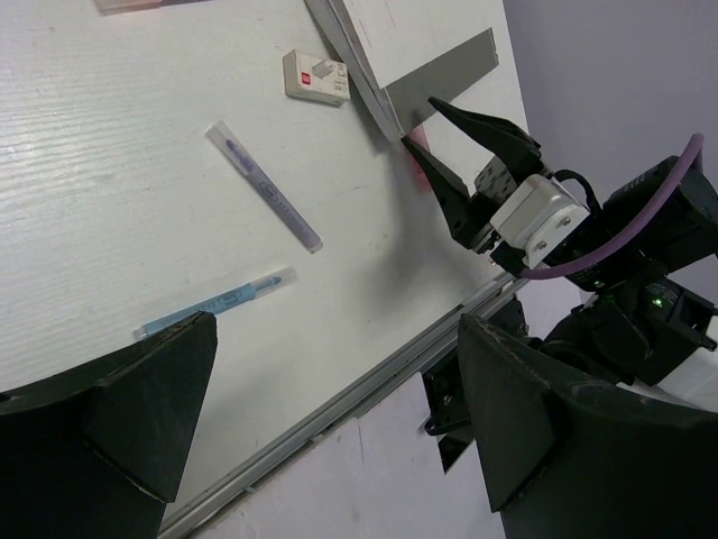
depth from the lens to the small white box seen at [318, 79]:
34.5 cm
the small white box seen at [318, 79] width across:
3.2 cm
